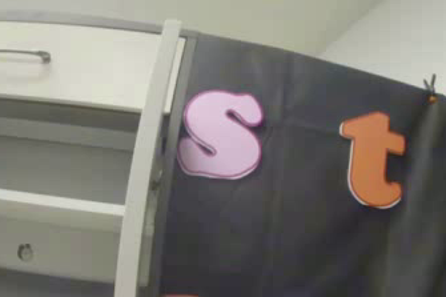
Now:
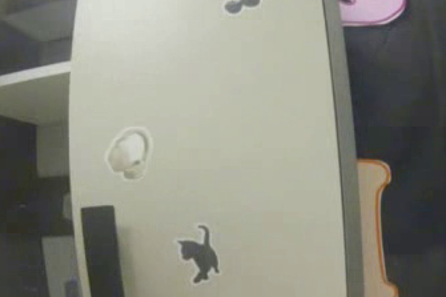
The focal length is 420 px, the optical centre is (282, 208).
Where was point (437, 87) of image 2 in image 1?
[268, 237]
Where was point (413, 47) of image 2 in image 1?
[256, 201]
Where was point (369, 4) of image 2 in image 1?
[227, 157]
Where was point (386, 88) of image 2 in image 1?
[224, 237]
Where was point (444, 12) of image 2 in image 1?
[292, 171]
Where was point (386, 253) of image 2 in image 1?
out of view
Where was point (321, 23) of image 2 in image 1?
[149, 203]
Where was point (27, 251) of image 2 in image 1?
out of view
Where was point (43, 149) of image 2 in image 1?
out of view
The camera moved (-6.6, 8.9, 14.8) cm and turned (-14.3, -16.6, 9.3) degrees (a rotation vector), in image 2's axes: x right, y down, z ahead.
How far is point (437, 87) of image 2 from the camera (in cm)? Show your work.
Match in image 1: (268, 237)
Lens distortion: too large to triangulate
Depth ~ 71.9 cm
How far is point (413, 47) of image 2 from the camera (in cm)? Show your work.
Match in image 1: (256, 201)
Lens distortion: too large to triangulate
Depth ~ 71.3 cm
